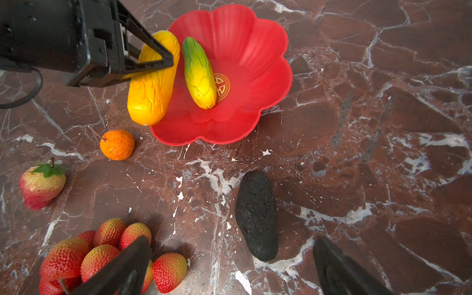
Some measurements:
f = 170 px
Using a camera-centered coordinate system with x right, y down, z forward, where is the dark avocado, in centimeters?
(2.9, 6.2, 18.3)
Give the 3D coordinates of the tangerine relative to the camera origin, in centimeters, with the axis convention x right, y down, z forward.
(-17.5, -0.7, 25.8)
